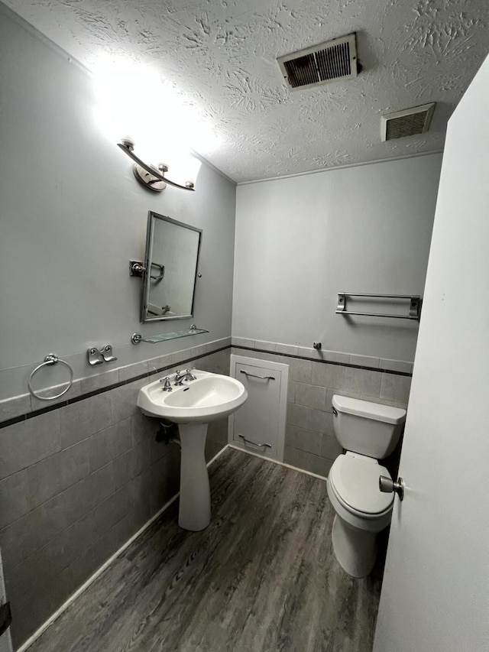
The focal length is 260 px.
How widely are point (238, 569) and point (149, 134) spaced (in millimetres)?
2263

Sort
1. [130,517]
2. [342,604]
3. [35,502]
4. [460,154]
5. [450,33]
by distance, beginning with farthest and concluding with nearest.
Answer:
[130,517] > [342,604] > [35,502] > [450,33] > [460,154]

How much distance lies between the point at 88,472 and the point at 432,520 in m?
1.32

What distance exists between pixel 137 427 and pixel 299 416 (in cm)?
120

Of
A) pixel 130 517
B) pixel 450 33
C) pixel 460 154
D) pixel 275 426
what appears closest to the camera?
pixel 460 154

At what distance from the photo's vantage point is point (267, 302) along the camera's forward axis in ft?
6.84

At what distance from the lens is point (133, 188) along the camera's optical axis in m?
1.28

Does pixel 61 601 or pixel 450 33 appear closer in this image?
pixel 450 33

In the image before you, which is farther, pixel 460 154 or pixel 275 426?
pixel 275 426

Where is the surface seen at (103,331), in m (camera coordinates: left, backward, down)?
(0.67, -1.22, 0.03)

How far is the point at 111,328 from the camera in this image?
4.12ft

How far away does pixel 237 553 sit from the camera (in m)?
1.43

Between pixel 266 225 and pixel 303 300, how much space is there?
0.67 m

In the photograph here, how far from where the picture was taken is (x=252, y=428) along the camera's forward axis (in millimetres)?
2229

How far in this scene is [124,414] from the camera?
53.1 inches

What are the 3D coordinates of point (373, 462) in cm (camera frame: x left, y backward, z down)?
(-79, -157, 83)

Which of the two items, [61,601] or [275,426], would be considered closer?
[61,601]

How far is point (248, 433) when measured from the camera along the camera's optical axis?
2.25 meters

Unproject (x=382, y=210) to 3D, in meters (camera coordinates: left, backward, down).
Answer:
(-0.89, -1.66, -0.74)

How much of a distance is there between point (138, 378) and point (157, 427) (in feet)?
1.14

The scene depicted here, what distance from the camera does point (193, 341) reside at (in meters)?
1.83

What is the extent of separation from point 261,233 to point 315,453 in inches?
69.8

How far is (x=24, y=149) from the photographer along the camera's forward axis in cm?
89
